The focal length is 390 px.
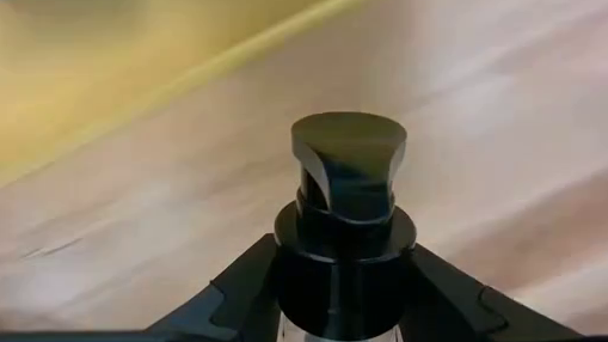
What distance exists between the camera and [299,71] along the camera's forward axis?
0.168 metres

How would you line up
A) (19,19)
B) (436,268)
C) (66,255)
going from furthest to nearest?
(66,255) > (19,19) > (436,268)

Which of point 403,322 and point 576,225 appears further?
point 576,225

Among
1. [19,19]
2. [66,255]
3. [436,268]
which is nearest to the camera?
[436,268]

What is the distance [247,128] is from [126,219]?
7.2 cm

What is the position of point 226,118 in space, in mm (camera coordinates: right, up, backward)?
(-34, 23, -172)

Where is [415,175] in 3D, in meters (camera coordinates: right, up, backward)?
(0.051, -0.002, -0.178)

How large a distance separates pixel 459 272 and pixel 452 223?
10.8 centimetres

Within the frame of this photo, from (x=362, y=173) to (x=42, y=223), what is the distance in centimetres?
17.0

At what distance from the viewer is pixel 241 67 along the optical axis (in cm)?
16.8

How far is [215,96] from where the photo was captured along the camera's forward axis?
0.556 ft

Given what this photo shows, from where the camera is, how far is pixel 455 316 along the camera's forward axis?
6.6 centimetres

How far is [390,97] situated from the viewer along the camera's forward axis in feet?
0.563

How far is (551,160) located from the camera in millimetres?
178

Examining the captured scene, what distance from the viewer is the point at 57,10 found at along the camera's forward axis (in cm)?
16.1

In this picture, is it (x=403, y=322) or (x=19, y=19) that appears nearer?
(x=403, y=322)

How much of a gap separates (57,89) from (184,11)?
64 millimetres

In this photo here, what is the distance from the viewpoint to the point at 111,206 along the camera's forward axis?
178mm

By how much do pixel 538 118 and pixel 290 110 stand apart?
11.2 centimetres

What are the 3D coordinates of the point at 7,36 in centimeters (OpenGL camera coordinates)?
(-12.3, 5.6, -16.2)

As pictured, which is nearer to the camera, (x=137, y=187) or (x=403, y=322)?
(x=403, y=322)

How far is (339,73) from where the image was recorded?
169 mm

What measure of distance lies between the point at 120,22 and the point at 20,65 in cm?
4.7
